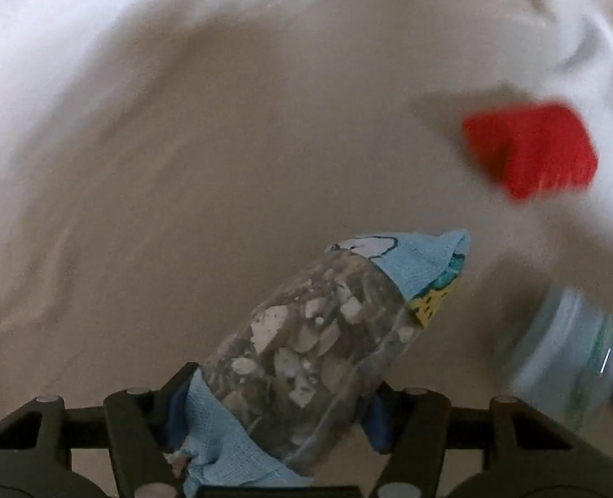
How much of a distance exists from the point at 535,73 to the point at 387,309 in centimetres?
19.1

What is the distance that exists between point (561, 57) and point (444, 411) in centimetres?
23.7

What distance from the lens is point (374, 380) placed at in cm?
11.0

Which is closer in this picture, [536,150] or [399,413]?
[399,413]

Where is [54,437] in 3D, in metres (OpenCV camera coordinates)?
(-0.054, 0.040, 0.069)

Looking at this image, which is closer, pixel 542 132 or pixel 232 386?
pixel 232 386

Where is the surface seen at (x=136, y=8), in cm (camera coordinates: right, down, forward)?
(-10.5, -15.8, 21.6)

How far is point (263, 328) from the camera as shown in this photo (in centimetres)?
11.3

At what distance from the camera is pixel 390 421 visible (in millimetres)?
100

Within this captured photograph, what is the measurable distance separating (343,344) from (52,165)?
20.0 cm

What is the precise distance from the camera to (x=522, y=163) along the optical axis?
18.2 cm

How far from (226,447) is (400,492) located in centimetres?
5.8

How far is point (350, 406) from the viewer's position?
10.7 cm

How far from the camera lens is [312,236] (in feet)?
0.630

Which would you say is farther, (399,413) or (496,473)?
(399,413)

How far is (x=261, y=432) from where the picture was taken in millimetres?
102

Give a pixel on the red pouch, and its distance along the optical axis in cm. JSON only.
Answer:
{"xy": [534, 150], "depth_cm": 18.2}

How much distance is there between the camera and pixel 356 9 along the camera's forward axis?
0.212 metres

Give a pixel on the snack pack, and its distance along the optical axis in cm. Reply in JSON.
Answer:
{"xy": [320, 353], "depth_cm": 10.8}
